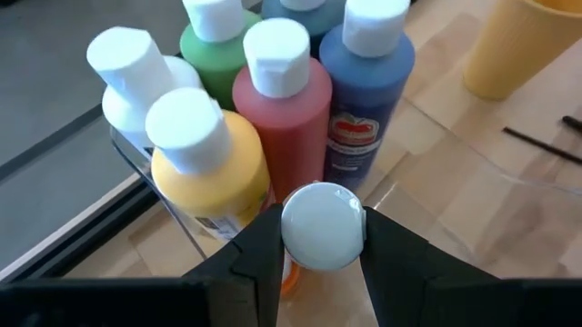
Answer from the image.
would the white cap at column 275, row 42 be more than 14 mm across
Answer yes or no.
yes
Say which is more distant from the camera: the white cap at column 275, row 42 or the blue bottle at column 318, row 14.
blue bottle
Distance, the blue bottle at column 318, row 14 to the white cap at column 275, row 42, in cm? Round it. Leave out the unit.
6
